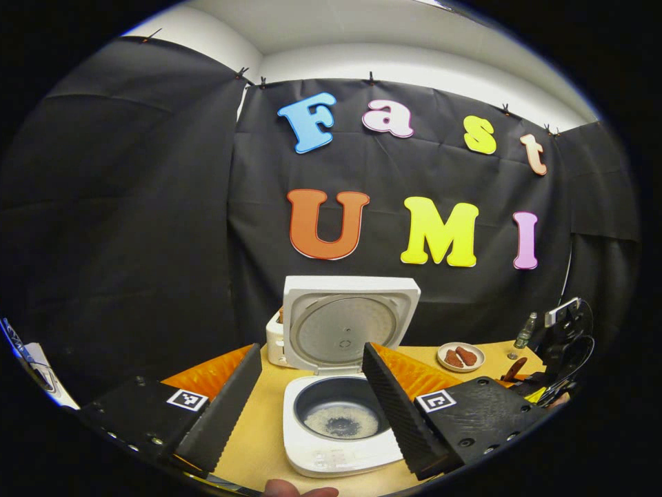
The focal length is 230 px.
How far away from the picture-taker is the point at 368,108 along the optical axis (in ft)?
2.459

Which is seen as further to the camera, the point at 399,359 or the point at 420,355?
the point at 420,355

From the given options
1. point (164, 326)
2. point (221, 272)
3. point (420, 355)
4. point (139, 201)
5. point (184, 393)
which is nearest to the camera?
point (184, 393)

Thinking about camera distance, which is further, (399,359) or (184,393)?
(399,359)

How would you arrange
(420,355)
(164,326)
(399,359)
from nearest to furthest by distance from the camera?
(399,359), (164,326), (420,355)

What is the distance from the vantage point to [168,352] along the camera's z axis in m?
0.538

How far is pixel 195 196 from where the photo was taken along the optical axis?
65.0 cm

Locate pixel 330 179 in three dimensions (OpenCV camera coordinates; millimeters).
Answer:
(1, -299, 801)

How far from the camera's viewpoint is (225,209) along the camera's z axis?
2.553 feet

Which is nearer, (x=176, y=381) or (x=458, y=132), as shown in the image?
(x=176, y=381)

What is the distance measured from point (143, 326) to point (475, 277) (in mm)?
1246

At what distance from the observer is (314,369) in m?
0.382

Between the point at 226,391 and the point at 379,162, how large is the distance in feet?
2.850

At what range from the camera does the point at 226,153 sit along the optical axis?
74.3cm

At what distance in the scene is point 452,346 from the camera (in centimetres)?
68.7

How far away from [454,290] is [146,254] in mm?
1117

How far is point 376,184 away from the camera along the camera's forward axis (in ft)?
2.588

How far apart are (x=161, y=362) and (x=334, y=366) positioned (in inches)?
25.09

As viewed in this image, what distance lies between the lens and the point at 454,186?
0.754 m

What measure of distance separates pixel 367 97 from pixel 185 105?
2.437ft

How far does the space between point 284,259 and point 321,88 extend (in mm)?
886

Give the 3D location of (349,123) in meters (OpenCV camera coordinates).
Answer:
(0.081, -0.576, 0.766)

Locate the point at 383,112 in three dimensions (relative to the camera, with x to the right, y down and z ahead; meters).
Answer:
(0.229, -0.647, 0.741)
